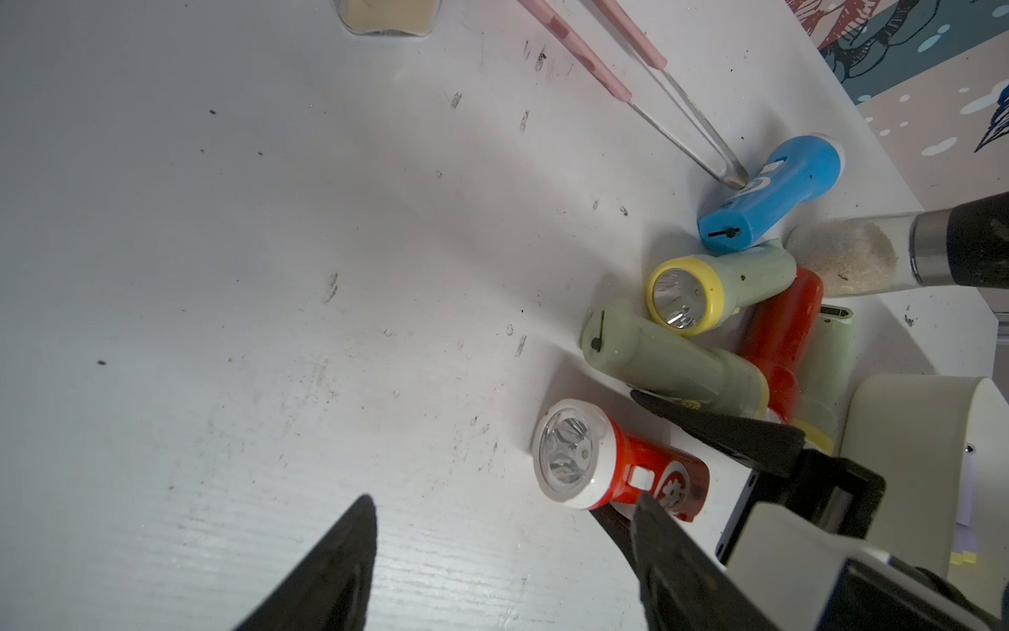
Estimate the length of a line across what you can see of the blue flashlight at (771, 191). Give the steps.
Real span ≈ 11.9 cm
Edges: (702, 241), (838, 143)
Apparent span = √((838 - 702)² + (241 - 143)²) = 168 px
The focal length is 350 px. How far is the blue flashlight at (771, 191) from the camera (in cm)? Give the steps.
Depth = focal length × real span / apparent span = 350 × 11.9 / 168 = 24.8 cm
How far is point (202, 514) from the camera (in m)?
0.136
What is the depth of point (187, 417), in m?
0.134
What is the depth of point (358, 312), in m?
0.161
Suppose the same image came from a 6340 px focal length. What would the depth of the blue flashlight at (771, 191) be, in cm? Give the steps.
Depth = focal length × real span / apparent span = 6340 × 11.9 / 168 = 449.1 cm
